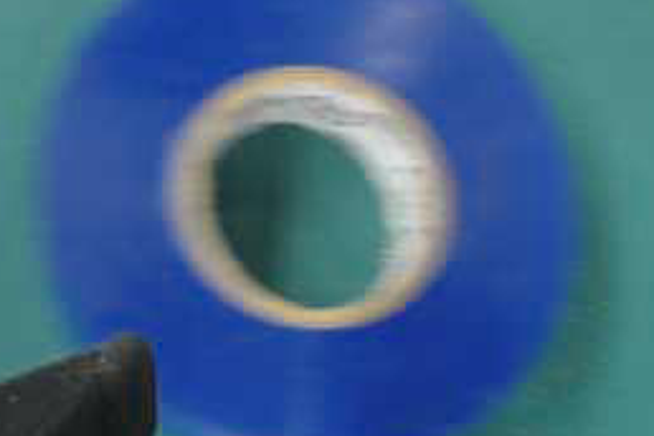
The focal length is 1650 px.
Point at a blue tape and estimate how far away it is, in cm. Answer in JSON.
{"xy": [264, 391], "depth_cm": 21.9}
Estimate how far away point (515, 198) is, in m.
0.23
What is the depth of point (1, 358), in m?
0.23
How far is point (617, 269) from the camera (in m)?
0.25
